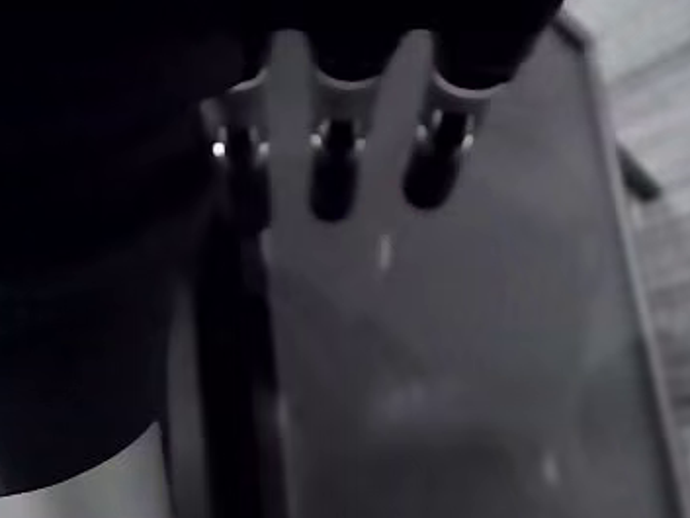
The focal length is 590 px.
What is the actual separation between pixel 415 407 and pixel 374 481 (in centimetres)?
3.6

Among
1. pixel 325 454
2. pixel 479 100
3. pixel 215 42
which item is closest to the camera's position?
pixel 215 42

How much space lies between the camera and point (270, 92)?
0.707ft

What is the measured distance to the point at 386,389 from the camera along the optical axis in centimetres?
22.1

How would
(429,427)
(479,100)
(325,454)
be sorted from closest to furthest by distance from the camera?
(479,100) < (325,454) < (429,427)

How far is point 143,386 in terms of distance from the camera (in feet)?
0.242

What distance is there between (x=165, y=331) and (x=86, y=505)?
2.3cm

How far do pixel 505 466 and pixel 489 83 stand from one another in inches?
8.45

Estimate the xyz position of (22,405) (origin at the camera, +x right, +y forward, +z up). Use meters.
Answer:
(-0.035, 0.063, -0.016)

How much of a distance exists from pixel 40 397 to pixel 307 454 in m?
0.139

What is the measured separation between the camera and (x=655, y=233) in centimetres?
64.1

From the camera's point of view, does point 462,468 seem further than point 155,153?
Yes

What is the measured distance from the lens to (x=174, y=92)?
0.054 m

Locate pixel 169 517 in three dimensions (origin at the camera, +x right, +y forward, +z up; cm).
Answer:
(-2.6, 8.4, -3.7)

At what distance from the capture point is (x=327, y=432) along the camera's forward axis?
199 mm

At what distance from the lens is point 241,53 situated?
6.3 cm

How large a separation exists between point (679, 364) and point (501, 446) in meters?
0.435

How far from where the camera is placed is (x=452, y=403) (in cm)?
24.7

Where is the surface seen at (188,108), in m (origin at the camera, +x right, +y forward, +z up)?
(-0.015, 0.057, 0.014)

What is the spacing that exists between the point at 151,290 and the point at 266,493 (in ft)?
0.432

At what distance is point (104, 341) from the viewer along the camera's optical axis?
0.216 ft

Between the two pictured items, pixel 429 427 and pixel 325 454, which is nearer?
pixel 325 454
